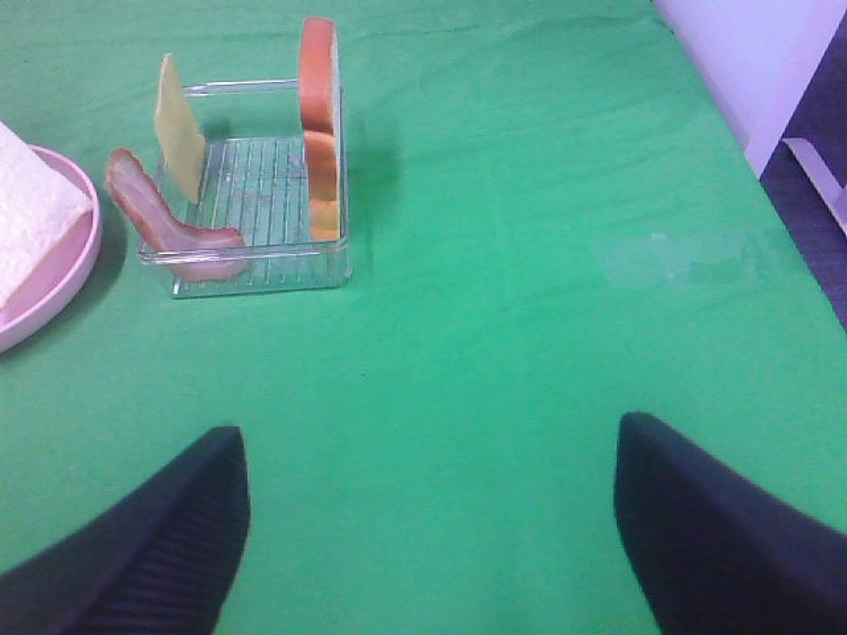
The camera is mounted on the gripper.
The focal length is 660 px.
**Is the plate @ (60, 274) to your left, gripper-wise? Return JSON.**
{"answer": true}

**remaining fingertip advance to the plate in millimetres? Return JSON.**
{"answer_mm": 339}

